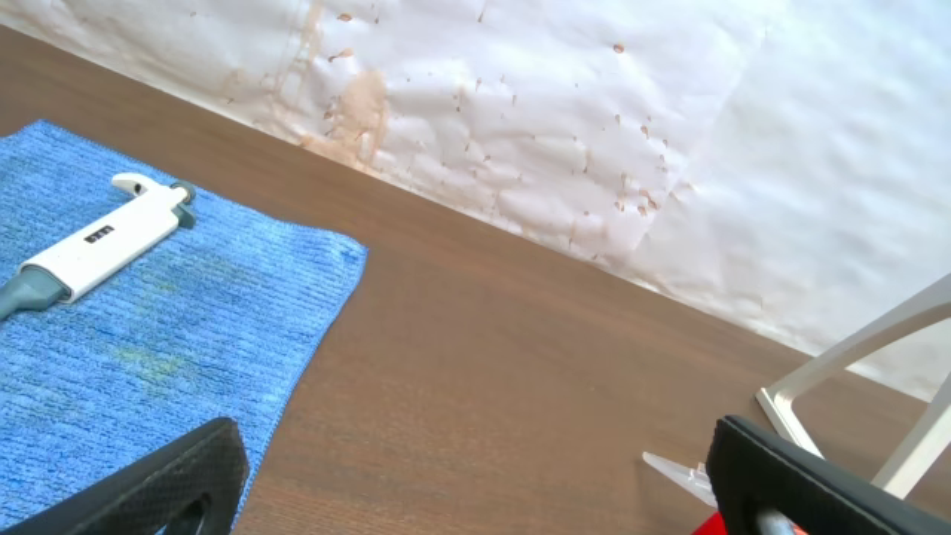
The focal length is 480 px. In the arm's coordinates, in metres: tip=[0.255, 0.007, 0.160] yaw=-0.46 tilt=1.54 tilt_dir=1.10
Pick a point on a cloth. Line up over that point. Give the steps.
Cloth: pixel (164, 370)
Spot straight below the gripper: below the image
Gap right in the image ~ -0.123 m
Gap up in the image ~ 0.132 m
Image right, in the arm's axes = (cos(yaw), sin(yaw)) = (cos(-0.46), sin(-0.46)) = (0.896, -0.444)
Image up, in the arm's axes = (-sin(yaw), cos(yaw)) = (0.444, 0.896)
Move = gap right * image right + gap up * image up = -0.123 * (0.896, -0.444) + 0.132 * (0.444, 0.896) = (-0.052, 0.173) m
Target = tip + move = (0.255, 0.007) + (-0.052, 0.173) = (0.203, 0.180) m
Length of the move = sqrt((-0.052)**2 + 0.173**2) = 0.181 m
Lined up before the move (within 0.02 m)? 0.181 >= 0.02, so no
